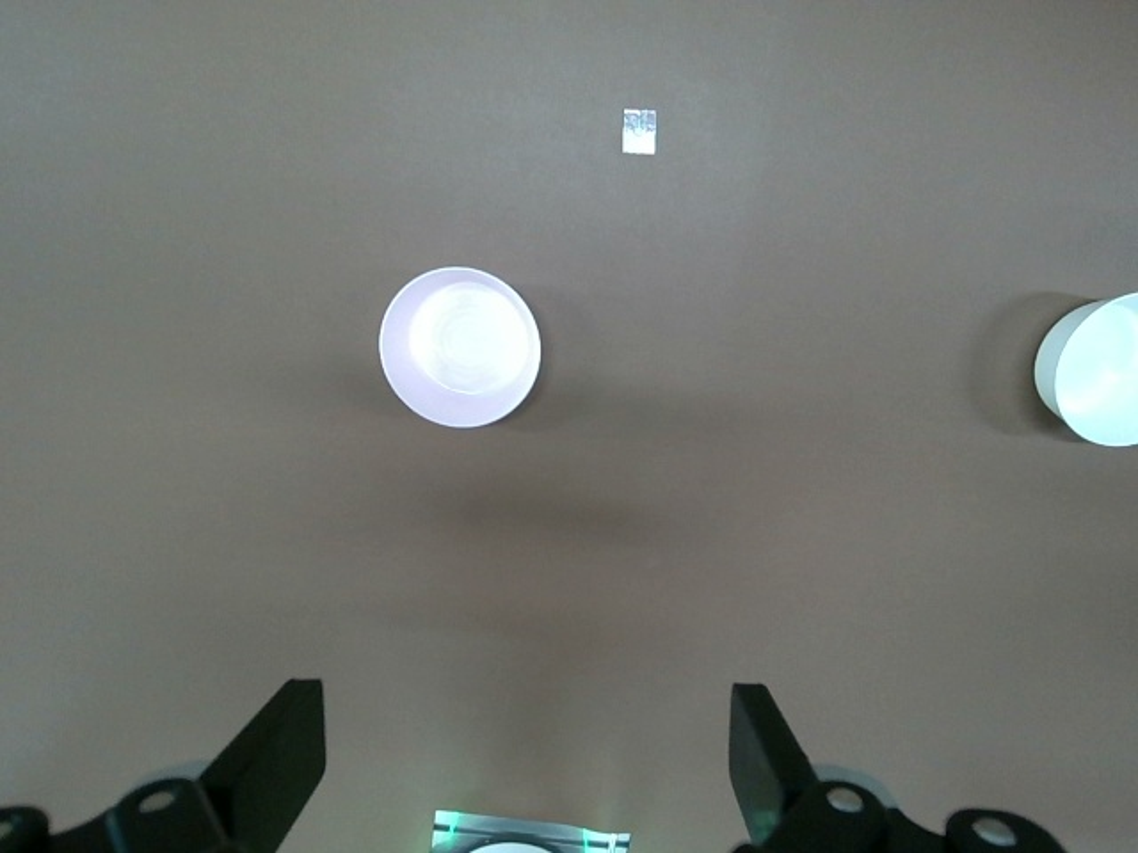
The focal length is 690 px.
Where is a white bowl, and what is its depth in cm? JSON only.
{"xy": [1094, 372], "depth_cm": 51.9}
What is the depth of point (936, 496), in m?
0.595
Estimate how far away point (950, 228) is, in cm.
53.0
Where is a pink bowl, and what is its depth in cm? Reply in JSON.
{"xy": [459, 347], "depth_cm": 55.6}
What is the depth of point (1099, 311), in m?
0.504
